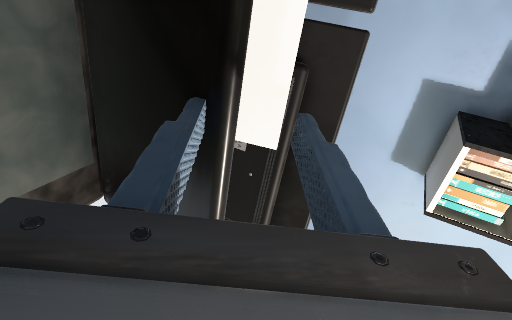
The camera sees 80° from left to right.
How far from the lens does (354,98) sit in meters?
1.177

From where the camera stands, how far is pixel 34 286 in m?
0.055

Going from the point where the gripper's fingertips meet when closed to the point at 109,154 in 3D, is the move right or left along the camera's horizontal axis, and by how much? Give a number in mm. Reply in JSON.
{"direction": "left", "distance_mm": 169}

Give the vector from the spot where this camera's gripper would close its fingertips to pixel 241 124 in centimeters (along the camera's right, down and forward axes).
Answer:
(-1.5, -2.0, 18.1)

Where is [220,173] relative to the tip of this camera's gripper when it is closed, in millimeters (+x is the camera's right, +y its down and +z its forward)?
(-21, 35, 7)

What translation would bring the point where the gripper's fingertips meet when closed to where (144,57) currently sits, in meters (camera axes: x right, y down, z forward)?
(-0.085, -0.056, 0.035)

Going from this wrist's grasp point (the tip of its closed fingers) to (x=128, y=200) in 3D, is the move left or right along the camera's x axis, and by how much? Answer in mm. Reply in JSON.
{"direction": "left", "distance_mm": 37}

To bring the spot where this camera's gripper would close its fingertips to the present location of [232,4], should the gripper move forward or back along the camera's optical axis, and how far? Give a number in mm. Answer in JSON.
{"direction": "back", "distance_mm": 44}

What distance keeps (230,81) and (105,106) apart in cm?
20.7

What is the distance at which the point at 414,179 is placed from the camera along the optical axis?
4.016ft

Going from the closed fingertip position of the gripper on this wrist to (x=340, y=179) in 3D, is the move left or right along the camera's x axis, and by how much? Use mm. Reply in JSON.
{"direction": "right", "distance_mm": 40}

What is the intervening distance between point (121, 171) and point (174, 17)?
0.668ft

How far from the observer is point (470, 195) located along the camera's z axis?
36.61 inches

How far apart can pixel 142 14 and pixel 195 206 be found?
0.153 metres

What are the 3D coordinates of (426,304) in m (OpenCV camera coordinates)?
(0.039, 0.033, 0.068)

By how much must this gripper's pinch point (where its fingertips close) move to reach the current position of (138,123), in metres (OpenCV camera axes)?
(-0.105, -0.008, 0.074)

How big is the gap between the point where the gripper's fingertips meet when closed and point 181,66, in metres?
0.062

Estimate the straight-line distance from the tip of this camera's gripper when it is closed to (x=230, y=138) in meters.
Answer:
0.018

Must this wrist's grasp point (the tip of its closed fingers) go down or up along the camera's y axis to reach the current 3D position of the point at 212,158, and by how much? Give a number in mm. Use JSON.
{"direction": "down", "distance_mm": 25}

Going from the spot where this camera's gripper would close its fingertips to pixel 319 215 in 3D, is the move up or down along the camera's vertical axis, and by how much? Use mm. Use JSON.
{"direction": "down", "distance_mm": 49}
